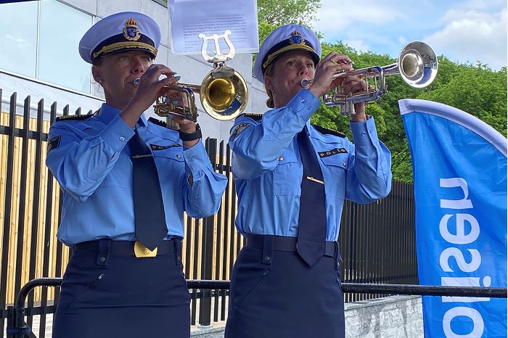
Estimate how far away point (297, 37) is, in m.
3.100
